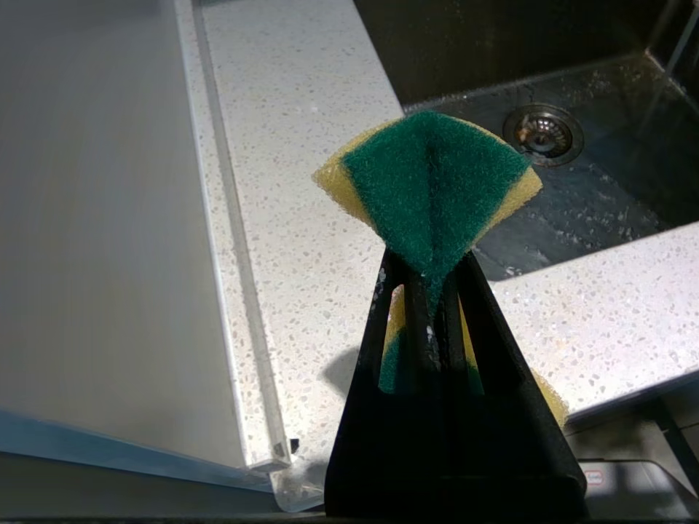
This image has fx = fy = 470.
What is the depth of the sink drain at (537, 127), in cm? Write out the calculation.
Actual span: about 11.7 cm
Opposite edges: (514, 110), (575, 157)
Span in the image = sqrt((575 - 514)^2 + (157 - 110)^2) = 77 px
Depth = focal length * actual span / span in the image = 470 * 11.7 / 77 = 71.4 cm
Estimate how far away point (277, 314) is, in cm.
33.3
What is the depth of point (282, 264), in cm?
35.1
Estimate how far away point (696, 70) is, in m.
0.707
